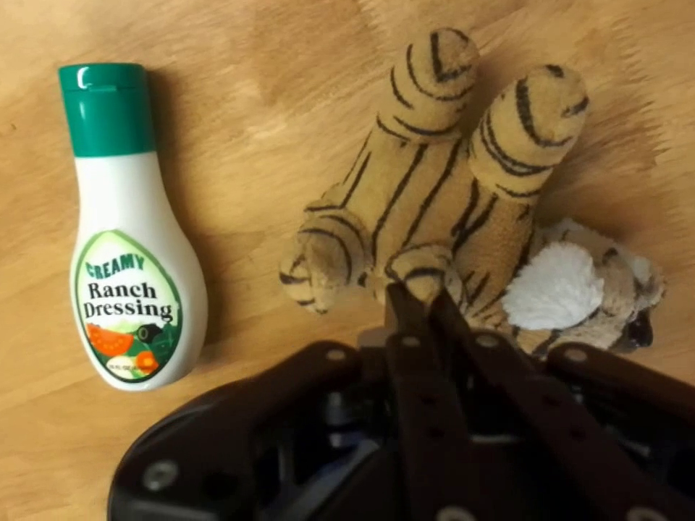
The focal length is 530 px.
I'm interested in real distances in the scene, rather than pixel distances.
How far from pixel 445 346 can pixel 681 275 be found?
0.137m

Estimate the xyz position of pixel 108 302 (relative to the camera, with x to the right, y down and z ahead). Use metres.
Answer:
(-0.108, 0.019, 0.235)

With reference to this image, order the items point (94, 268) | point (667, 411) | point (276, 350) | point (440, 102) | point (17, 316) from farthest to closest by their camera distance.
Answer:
1. point (17, 316)
2. point (276, 350)
3. point (94, 268)
4. point (440, 102)
5. point (667, 411)

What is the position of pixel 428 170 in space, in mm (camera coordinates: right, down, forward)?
(28, -31, 187)

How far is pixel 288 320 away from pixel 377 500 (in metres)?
0.188

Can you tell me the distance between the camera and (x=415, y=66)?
17.5 cm

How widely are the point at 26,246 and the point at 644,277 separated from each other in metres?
0.298

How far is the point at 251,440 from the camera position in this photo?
0.303 feet

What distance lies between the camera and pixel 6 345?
1.023 ft

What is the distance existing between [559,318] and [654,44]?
0.110m

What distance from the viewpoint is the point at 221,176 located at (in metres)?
0.252

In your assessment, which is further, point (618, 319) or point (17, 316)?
point (17, 316)

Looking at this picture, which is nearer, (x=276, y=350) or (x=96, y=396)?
(x=276, y=350)

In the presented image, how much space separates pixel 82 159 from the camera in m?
0.224

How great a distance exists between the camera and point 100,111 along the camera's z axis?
0.706 ft

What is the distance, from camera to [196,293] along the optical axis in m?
0.247

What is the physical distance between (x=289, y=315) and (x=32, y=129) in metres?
0.164

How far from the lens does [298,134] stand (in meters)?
0.239

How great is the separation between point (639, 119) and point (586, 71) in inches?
1.09

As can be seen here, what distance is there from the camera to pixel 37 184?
274 millimetres

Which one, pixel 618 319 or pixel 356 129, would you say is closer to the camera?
pixel 618 319

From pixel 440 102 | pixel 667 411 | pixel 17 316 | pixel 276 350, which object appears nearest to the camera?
pixel 667 411

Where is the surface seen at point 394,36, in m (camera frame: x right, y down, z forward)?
(0.019, -0.092, 0.219)
